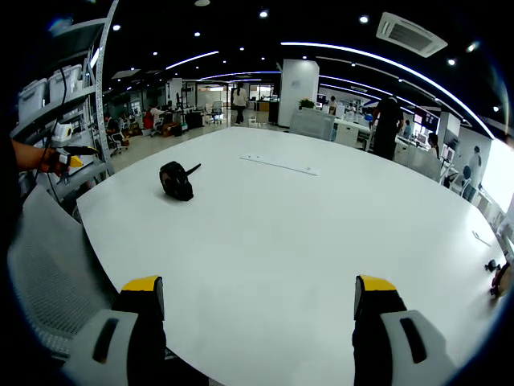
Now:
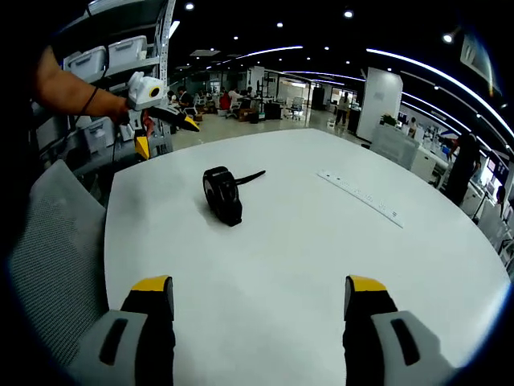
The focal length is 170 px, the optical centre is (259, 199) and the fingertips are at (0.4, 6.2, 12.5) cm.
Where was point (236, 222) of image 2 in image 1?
[190, 197]
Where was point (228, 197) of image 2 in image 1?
[182, 180]
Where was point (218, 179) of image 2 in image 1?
[173, 169]
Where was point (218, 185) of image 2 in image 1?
[173, 173]
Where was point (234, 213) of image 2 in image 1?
[187, 190]
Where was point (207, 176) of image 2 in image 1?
[163, 170]
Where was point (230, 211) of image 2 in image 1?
[185, 190]
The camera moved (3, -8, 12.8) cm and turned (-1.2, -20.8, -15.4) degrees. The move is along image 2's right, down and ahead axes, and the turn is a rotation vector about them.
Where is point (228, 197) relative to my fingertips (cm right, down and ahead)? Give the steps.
In image 1: (182, 180)
Lens distortion: too large to triangulate
Depth ≈ 28.3 cm
Right of the camera = (x - centre x) · depth / focal length = (228 - 259) · 28.3 / 170 = -5.2 cm
Down from the camera = (y - centre y) · depth / focal length = (197 - 199) · 28.3 / 170 = -0.3 cm
From the fingertips = (right, down, depth) - fingertips = (-5.2, -0.3, 28.3) - (0.4, 6.2, 12.5) = (-5.6, -6.5, 15.8) cm
Would closing now pinch that exact spot? no
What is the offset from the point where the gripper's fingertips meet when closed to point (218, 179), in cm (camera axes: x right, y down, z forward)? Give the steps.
In image 1: (173, 169)
Lens distortion: too large to triangulate
Depth ≈ 27.9 cm
Right of the camera = (x - centre x) · depth / focal length = (218 - 259) · 27.9 / 170 = -6.7 cm
Down from the camera = (y - centre y) · depth / focal length = (179 - 199) · 27.9 / 170 = -3.3 cm
From the fingertips = (right, down, depth) - fingertips = (-6.7, -3.3, 27.9) - (0.4, 6.2, 12.5) = (-7.1, -9.5, 15.4) cm
Would closing now pinch that exact spot? no
